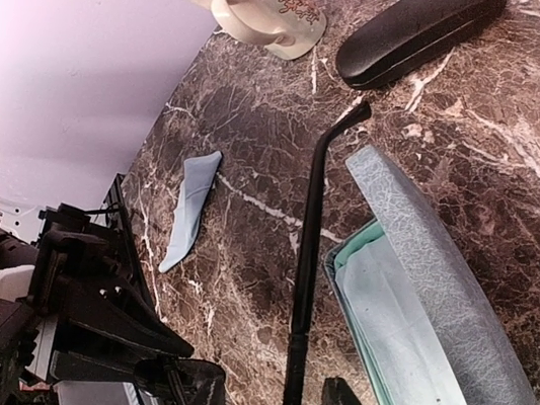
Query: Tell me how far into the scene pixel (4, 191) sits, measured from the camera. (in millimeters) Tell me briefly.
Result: It's about 644 millimetres away.
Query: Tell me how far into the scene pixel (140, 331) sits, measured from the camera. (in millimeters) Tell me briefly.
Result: It's about 176 millimetres away.
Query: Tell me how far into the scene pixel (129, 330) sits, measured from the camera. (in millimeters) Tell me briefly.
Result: It's about 173 millimetres away.
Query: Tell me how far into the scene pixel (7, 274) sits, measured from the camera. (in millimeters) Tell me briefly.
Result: It's about 143 millimetres away.
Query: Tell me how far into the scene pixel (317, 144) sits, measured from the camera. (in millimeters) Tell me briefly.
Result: It's about 280 millimetres away.
